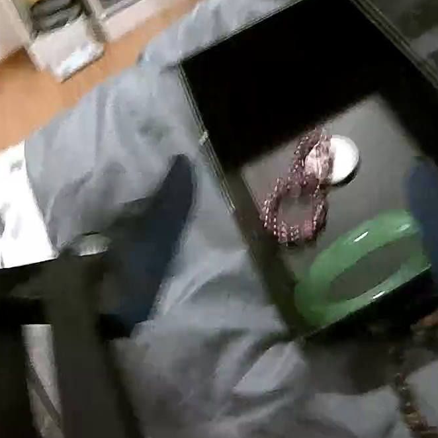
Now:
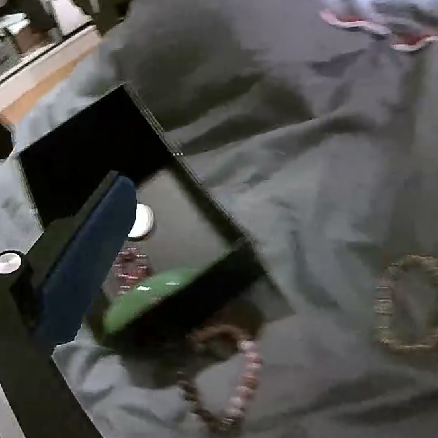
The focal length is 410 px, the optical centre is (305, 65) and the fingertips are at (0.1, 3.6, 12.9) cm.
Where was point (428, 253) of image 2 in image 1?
out of view
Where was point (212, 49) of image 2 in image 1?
out of view
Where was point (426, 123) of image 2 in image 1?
out of view
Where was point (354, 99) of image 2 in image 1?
out of view
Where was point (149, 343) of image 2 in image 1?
[350, 327]
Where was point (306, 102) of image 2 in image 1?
out of view
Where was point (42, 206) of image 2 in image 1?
[213, 130]
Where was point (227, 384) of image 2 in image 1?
out of view
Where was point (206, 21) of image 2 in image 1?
out of view
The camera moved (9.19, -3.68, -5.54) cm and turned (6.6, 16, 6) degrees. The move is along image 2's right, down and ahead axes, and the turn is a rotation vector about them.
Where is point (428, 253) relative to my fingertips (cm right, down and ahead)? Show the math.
Match in image 1: out of view, so can't triangulate
Depth by eye ≈ 22.9 cm
Right of the camera ≈ 7.7 cm
Down from the camera ≈ 11.8 cm
From the fingertips = (right, down, depth) - fingertips = (7.7, 11.8, 22.9) - (0.1, 3.6, 12.9) = (7.6, 8.2, 10.0) cm
Would closing now pinch that exact spot? no
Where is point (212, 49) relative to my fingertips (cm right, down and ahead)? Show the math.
Match in image 1: out of view, so can't triangulate
Depth by eye ≈ 35.5 cm
Right of the camera = (x - centre x) · depth / focal length = (212 - 305) · 35.5 / 410 = -8.1 cm
Down from the camera = (y - centre y) · depth / focal length = (49 - 65) · 35.5 / 410 = -1.4 cm
From the fingertips = (right, down, depth) - fingertips = (-8.1, -1.4, 35.5) - (0.1, 3.6, 12.9) = (-8.2, -5.0, 22.6) cm
Would closing now pinch that exact spot? no
